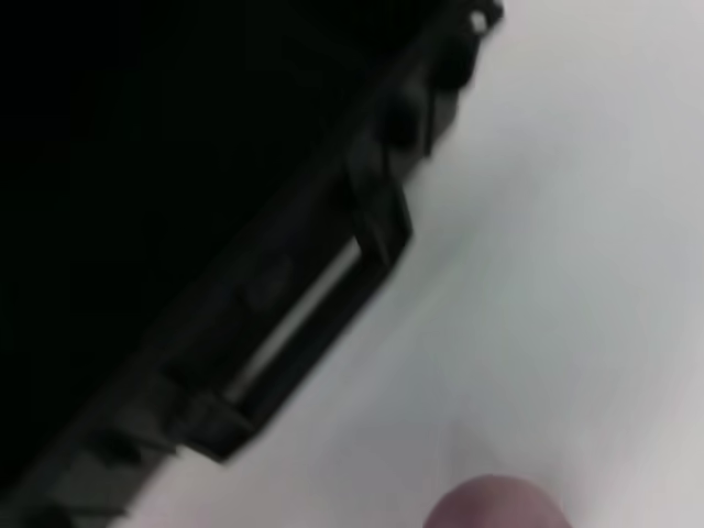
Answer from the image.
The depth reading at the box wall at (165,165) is 32.2 cm.
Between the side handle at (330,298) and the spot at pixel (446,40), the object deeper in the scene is the side handle at (330,298).
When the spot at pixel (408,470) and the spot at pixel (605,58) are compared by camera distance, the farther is the spot at pixel (605,58).
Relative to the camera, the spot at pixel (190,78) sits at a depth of 33.7 cm.
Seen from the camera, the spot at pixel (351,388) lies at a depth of 26.9 cm.
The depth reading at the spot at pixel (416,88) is 22.0 cm.
